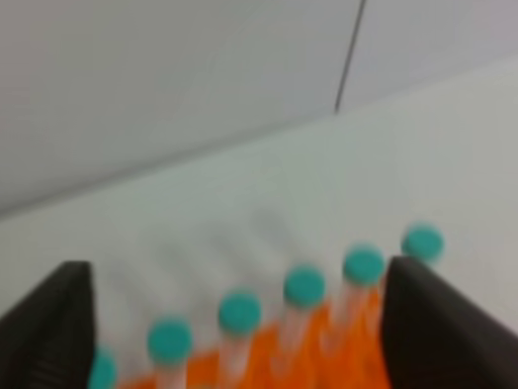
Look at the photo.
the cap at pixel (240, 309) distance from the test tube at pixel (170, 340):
3.6 centimetres
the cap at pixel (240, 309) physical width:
2.0 centimetres
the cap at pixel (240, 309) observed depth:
28.3 centimetres
